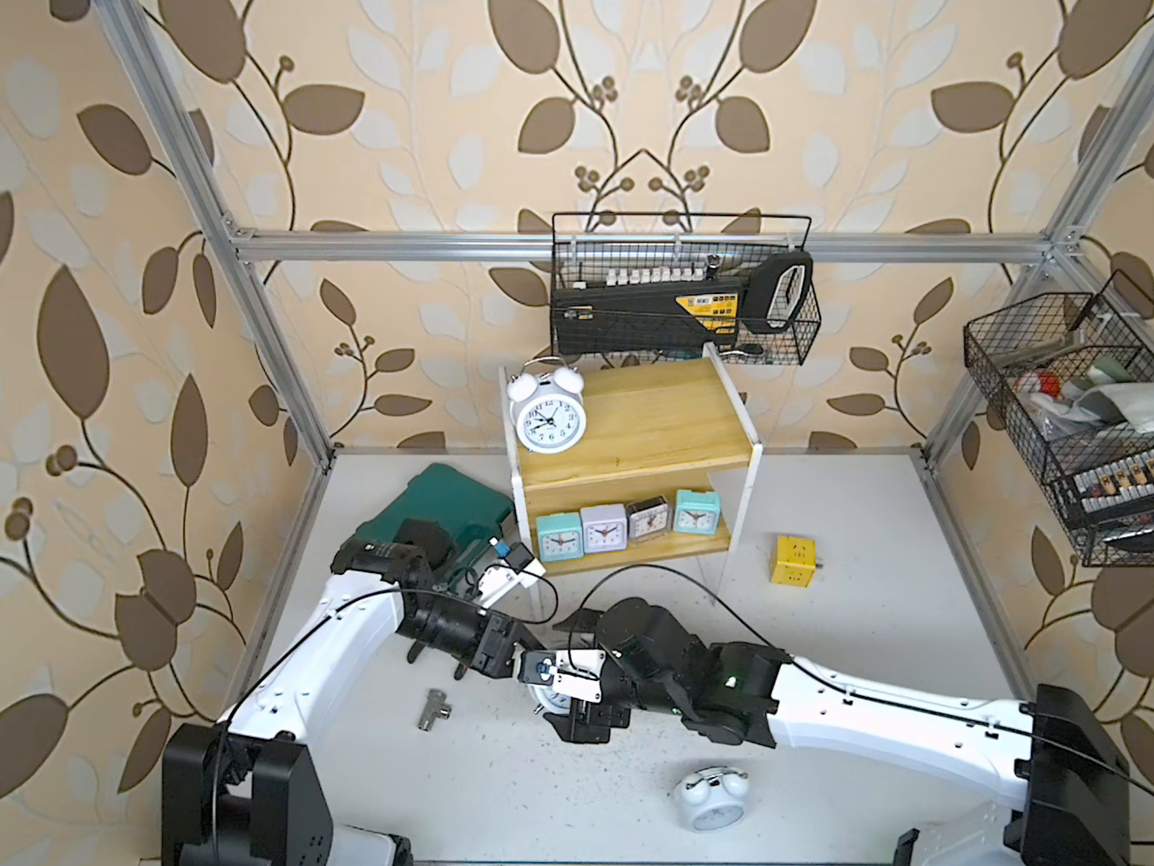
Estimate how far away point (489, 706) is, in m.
0.915
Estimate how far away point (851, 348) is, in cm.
108.5
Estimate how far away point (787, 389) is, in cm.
115.7
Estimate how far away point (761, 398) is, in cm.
117.2
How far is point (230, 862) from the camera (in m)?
0.430
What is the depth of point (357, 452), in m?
1.260
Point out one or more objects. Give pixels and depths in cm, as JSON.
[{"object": "clear square alarm clock", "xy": [647, 520], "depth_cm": 87.5}, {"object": "lilac square alarm clock", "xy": [605, 527], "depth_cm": 86.1}, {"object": "small grey metal clip", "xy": [436, 705], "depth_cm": 89.9}]
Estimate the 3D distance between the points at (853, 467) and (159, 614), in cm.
116.3
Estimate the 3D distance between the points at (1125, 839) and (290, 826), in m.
0.573
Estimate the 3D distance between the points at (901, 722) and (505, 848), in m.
0.534
